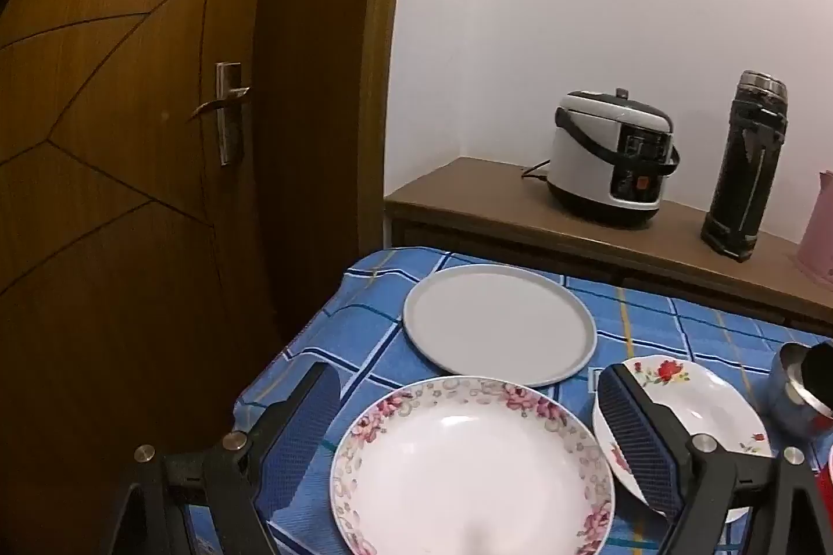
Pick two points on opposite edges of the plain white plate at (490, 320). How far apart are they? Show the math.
True size ≈ 20.3 cm
Edges: (403, 306), (596, 339)
Size in the image = √((596 − 403)² + (339 − 306)²) = 196 px
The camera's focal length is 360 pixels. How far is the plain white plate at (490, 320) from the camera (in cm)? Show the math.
Depth = focal length × true size ÷ size in the image = 360 × 20.3 ÷ 196 = 37.3 cm
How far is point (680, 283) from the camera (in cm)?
47.0
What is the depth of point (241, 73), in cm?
39.5
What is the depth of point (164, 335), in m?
0.37
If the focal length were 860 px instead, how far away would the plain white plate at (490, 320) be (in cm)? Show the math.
Depth = focal length × true size ÷ size in the image = 860 × 20.3 ÷ 196 = 89.1 cm
